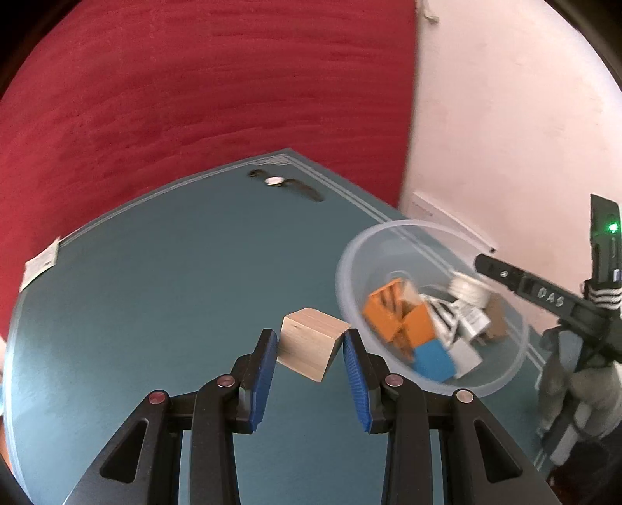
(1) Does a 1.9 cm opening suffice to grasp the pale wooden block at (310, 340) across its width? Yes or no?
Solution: No.
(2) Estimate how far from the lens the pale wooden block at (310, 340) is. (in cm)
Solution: 11 cm.
